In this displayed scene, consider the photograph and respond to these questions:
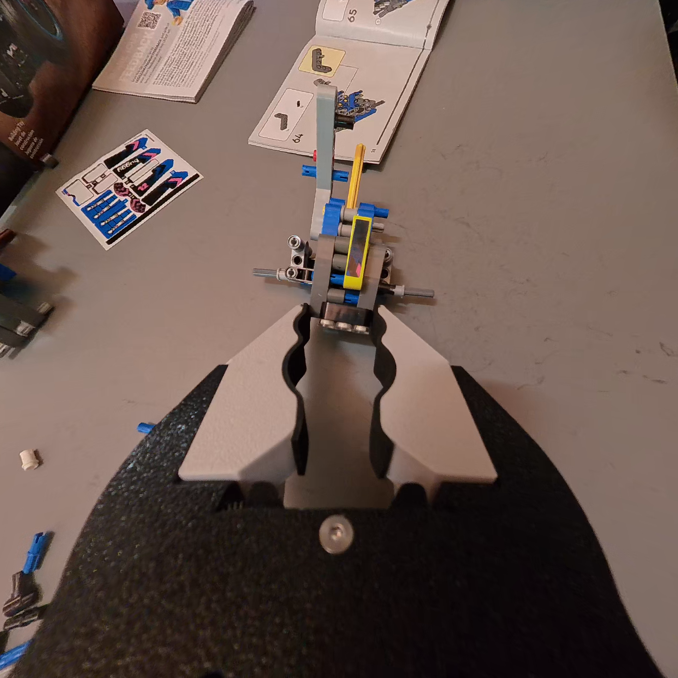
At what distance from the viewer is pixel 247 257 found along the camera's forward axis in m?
0.18

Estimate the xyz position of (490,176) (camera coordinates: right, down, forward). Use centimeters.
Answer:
(10.1, -10.9, 19.0)

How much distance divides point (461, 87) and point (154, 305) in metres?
0.27

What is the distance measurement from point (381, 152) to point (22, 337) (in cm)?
25.6

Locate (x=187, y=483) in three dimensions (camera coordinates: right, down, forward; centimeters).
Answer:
(-3.3, 3.1, 6.2)

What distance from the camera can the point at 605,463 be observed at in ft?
0.43

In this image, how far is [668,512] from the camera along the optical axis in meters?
0.12

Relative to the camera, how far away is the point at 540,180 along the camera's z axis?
18.6cm

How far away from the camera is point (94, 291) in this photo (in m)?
0.18

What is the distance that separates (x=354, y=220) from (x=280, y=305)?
0.07 metres

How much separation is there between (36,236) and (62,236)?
2.0 centimetres

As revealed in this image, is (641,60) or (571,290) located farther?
(641,60)

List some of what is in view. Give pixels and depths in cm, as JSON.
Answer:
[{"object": "half-built model", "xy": [345, 256], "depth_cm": 14.1}, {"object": "table", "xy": [513, 220], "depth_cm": 17.8}]

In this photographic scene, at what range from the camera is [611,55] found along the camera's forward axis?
21.7 centimetres

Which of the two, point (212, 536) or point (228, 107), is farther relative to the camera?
point (228, 107)

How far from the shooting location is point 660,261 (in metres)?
0.16

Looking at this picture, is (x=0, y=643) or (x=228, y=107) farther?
(x=228, y=107)

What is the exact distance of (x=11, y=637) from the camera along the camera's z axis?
0.13 m
